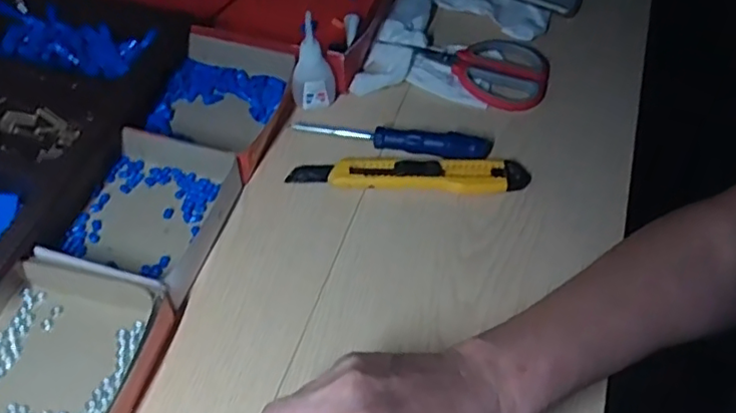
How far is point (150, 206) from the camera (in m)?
0.44
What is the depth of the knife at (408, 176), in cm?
48.2
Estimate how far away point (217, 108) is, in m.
0.50
